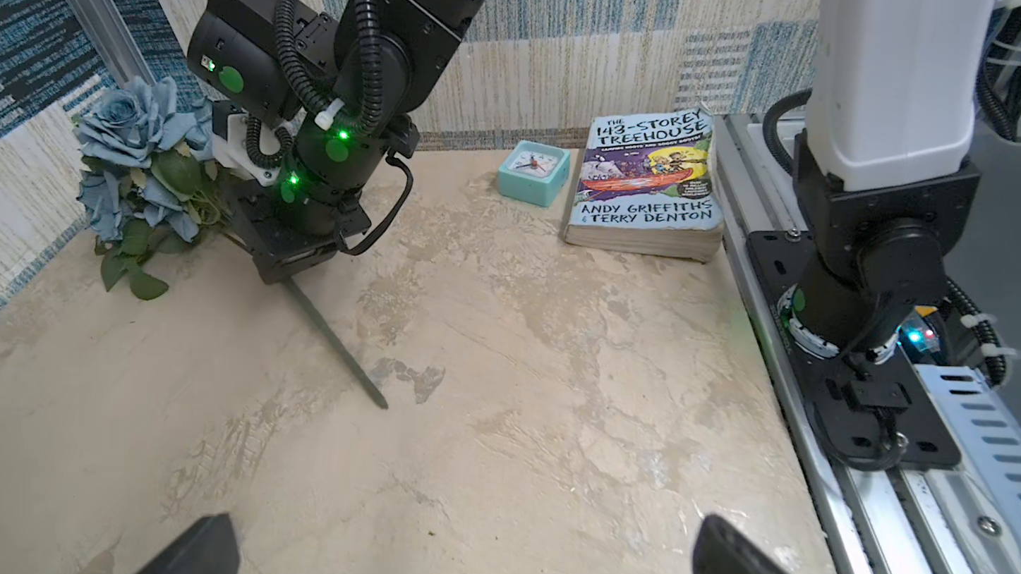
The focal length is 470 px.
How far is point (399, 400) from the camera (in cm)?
36.2
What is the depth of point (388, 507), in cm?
31.0
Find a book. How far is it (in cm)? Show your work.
Position in the image: (643, 204)
Edge pixels: (579, 171), (712, 187)
Size in pixels = √((712 - 579)² + (187 - 171)²) = 134 px
Real size ≈ 12.7 cm
Depth = focal length × real size / size in pixels = 470 × 12.7 / 134 = 44.5 cm
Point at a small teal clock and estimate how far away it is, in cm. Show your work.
Position in the image: (535, 172)
Edge pixels: (502, 163), (566, 181)
Size in pixels = √((566 - 502)² + (181 - 163)²) = 66 px
Real size ≈ 7.0 cm
Depth = focal length × real size / size in pixels = 470 × 7.0 / 66 = 49.8 cm
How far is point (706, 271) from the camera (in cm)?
41.5
